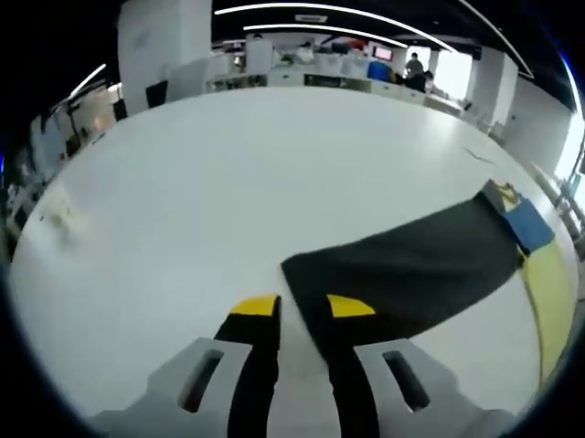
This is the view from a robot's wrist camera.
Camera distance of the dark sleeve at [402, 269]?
around 0.136 metres
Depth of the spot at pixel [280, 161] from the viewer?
around 0.248 metres
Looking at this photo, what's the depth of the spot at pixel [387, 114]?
around 0.488 metres
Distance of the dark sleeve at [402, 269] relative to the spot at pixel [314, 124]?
around 0.318 metres
